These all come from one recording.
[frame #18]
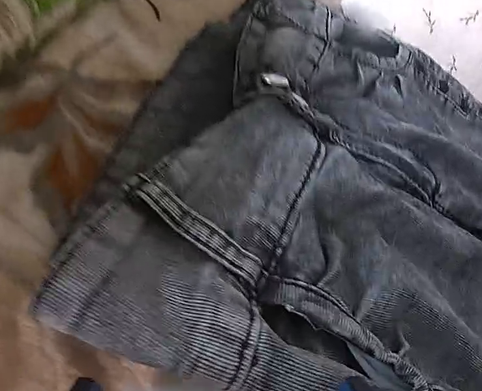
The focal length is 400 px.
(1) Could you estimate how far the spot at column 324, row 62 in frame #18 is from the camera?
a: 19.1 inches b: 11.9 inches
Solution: b
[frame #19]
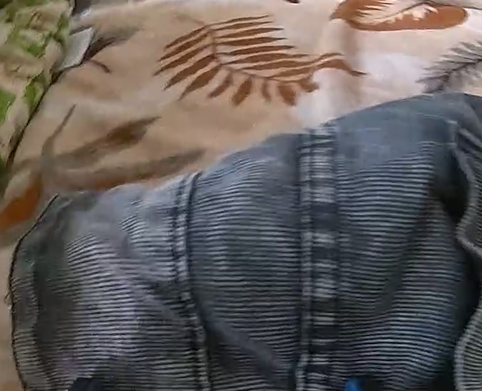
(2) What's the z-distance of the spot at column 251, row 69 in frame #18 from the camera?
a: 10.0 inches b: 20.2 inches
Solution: a
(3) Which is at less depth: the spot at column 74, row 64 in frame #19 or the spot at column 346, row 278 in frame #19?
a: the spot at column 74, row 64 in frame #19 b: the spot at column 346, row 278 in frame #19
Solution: b
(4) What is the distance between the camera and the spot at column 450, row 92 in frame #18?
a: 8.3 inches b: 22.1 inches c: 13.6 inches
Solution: c
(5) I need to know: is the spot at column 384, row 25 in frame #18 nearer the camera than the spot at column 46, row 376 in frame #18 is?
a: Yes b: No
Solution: b
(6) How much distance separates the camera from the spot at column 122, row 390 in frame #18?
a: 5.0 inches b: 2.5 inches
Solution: a
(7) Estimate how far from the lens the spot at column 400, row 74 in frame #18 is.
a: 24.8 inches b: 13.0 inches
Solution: b
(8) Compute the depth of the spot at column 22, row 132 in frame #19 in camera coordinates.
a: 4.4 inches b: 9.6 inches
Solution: b
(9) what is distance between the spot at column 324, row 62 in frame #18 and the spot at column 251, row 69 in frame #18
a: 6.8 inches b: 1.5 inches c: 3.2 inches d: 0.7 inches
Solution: c
